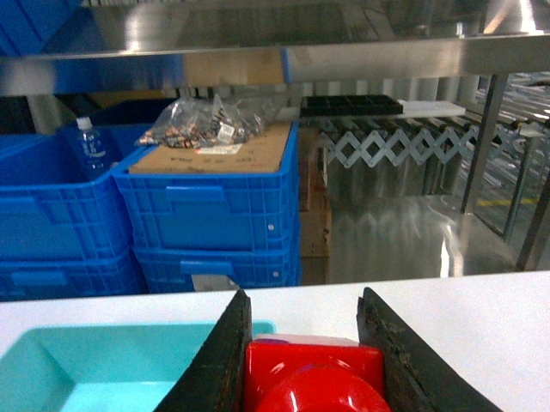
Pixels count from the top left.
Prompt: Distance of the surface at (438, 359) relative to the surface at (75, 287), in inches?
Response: 29.7 in.

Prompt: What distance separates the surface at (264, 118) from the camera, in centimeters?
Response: 85.7 cm.

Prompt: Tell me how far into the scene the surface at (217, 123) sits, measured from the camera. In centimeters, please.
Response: 79.0 cm.

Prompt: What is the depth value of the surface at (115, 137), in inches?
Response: 37.1 in.

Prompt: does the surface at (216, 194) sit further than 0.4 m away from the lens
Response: Yep.

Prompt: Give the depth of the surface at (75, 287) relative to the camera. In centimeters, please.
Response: 67.8 cm.

